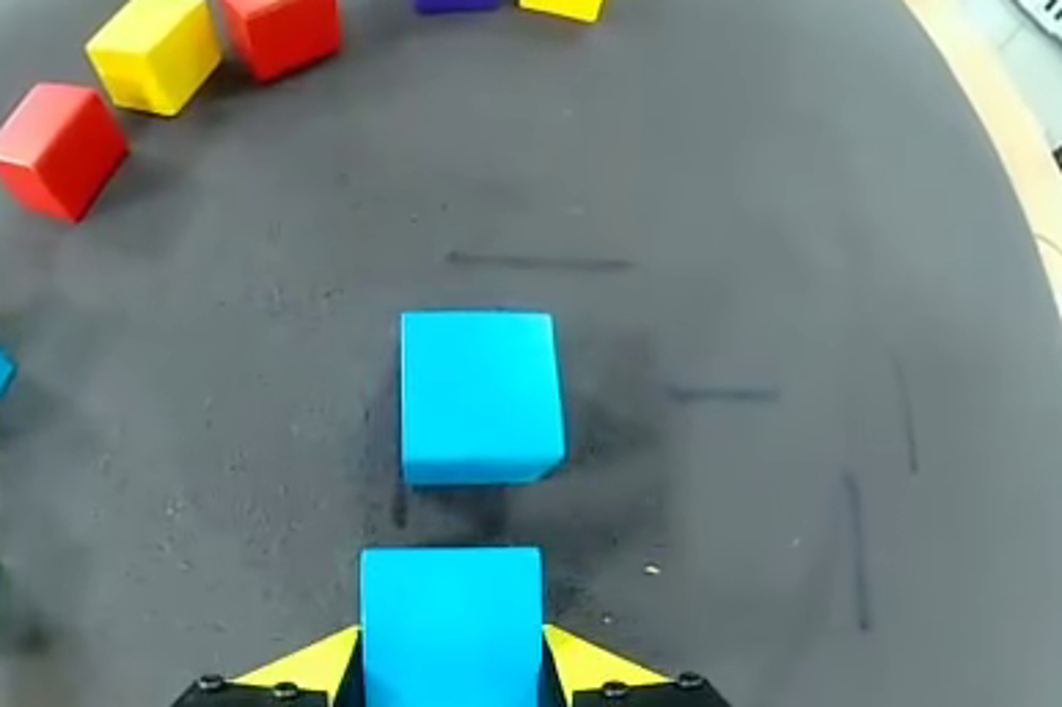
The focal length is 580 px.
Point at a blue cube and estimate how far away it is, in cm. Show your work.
Position in the image: (449, 634)
Edge pixels: (361, 635), (543, 635)
Size in pixels = 543 - 361 = 182 px
Actual size: about 3.0 cm
Distance = focal length * actual size / size in pixels = 580 * 3.0 / 182 = 9.6 cm
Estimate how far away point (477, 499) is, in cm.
13.4
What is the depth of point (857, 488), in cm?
14.6
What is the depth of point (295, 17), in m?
0.141
